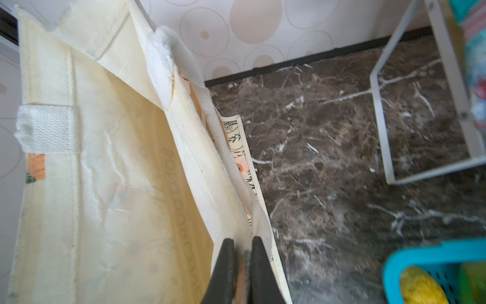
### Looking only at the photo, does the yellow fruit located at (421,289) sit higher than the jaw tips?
no

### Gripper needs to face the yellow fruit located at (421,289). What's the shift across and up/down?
right by 22.3 cm and down by 14.6 cm

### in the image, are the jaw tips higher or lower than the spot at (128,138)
lower

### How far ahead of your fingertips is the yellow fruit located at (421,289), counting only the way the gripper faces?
around 5.2 cm

